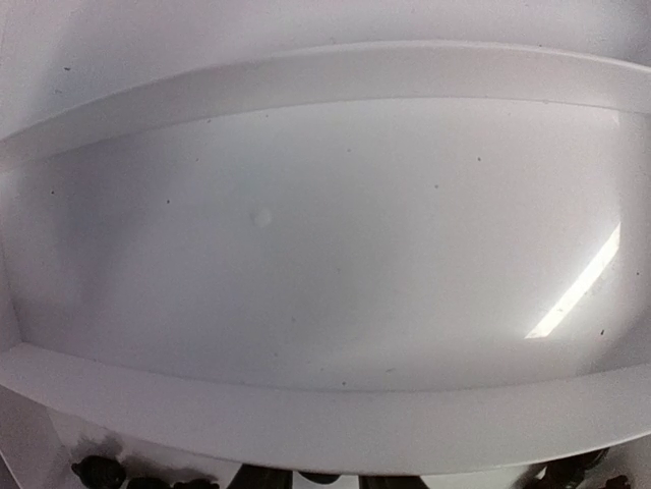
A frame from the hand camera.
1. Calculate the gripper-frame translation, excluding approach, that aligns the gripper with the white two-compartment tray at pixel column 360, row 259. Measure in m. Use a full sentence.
To line the gripper up with the white two-compartment tray, it should move 0.008 m right and 0.049 m up.
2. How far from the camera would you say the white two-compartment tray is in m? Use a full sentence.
The range from the camera to the white two-compartment tray is 0.086 m.
